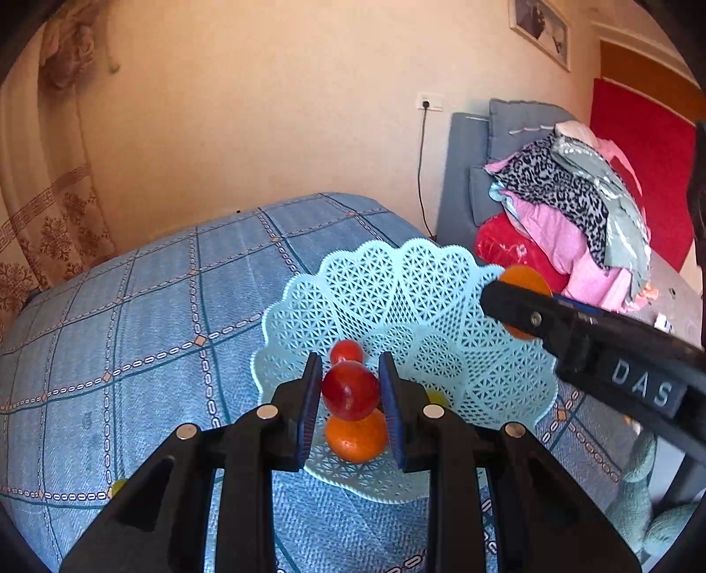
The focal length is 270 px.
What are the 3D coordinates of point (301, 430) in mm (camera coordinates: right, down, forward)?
(-14, 42, 72)

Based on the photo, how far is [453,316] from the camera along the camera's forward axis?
240mm

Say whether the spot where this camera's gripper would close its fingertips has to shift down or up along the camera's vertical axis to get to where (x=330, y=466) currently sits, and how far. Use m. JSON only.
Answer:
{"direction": "down", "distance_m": 0.062}

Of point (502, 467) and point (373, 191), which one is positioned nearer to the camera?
point (502, 467)

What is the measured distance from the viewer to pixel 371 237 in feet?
1.21

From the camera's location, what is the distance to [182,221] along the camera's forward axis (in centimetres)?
94.3

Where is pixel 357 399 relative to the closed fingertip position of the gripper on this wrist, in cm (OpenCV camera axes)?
(0.3, 1.1, -2.3)

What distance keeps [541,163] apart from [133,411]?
1677mm

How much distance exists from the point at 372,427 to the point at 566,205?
4.069 feet

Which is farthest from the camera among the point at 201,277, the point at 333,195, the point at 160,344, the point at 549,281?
the point at 549,281

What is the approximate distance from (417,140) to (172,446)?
4.815 ft

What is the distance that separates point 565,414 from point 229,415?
0.960ft

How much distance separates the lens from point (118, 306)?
0.879ft

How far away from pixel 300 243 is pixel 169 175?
2.844ft

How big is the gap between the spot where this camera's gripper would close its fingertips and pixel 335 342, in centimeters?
10.6

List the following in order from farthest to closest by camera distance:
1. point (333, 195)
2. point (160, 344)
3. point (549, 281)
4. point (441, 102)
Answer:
point (441, 102) → point (549, 281) → point (333, 195) → point (160, 344)

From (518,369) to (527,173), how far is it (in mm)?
1373

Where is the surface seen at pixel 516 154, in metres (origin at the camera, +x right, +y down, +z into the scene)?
(0.909, -0.752, 1.140)

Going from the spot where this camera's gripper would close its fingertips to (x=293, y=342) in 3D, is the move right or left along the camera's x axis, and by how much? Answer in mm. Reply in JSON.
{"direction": "left", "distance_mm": 45}

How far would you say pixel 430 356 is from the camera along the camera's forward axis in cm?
22.2

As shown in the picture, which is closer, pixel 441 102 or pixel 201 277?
pixel 201 277

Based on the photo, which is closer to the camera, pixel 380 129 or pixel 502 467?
pixel 502 467

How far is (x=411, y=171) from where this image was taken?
1310 mm

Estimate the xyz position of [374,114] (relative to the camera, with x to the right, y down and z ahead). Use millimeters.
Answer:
(113, -803, 1038)

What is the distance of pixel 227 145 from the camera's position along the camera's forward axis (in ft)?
2.83

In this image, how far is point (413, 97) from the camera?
1045 millimetres

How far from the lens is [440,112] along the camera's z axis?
1.15m
